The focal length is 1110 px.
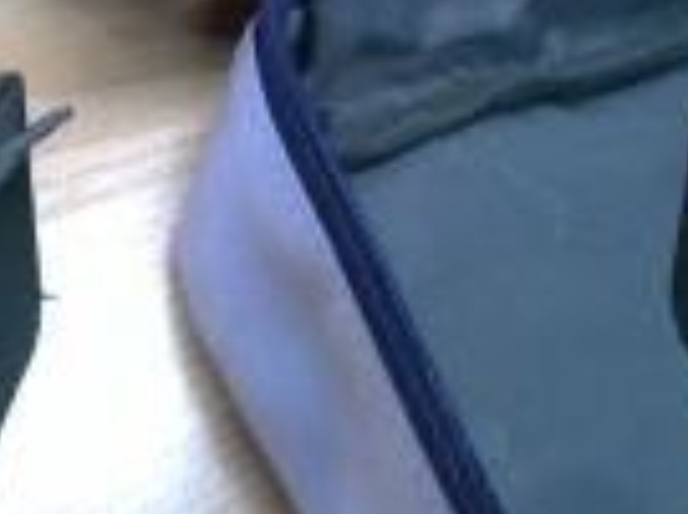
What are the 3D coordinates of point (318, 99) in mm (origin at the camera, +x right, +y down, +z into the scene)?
(-4, -26, 180)

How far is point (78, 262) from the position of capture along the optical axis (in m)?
0.168

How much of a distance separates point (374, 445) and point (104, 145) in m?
0.074

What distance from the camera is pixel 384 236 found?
17.4 cm

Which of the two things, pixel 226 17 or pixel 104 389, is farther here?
pixel 226 17

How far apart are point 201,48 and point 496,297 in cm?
6.8

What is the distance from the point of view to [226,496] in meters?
0.158

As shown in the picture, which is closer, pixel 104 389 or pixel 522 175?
pixel 104 389

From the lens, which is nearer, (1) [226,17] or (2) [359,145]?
(2) [359,145]

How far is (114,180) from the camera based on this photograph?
17.6 centimetres

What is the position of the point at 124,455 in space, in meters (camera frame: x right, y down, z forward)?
(-0.031, 0.028, 0.157)

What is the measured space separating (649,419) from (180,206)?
79 mm

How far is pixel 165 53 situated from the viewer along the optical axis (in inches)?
7.51

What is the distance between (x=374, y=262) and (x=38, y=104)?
0.076m

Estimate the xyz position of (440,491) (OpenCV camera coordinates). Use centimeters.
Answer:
(1.0, 2.5, 12.3)

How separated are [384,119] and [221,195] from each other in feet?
0.125

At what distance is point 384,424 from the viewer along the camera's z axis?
0.429 ft

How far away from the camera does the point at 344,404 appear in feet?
0.458

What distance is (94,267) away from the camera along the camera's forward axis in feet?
0.552

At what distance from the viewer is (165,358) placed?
16.5 cm

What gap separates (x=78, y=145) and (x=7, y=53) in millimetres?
21
